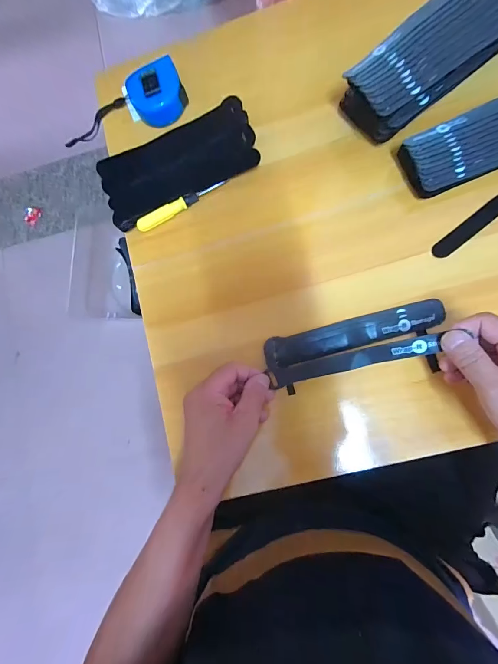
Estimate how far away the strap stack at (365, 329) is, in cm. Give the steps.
Opposite edges: (264, 356), (444, 311)
Physical span ≈ 21.0 cm
Span in pixels = √((444 - 264)² + (356 - 311)²) = 186 px
Focal length ≈ 320 px
Depth = focal length × physical span / span in pixels = 320 × 21.0 / 186 = 36.1 cm
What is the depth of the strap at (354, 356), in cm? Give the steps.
Opposite edges: (266, 369), (441, 352)
Physical span ≈ 18.3 cm
Span in pixels = √((441 - 266)² + (369 - 352)²) = 176 px
Depth = focal length × physical span / span in pixels = 320 × 18.3 / 176 = 33.3 cm
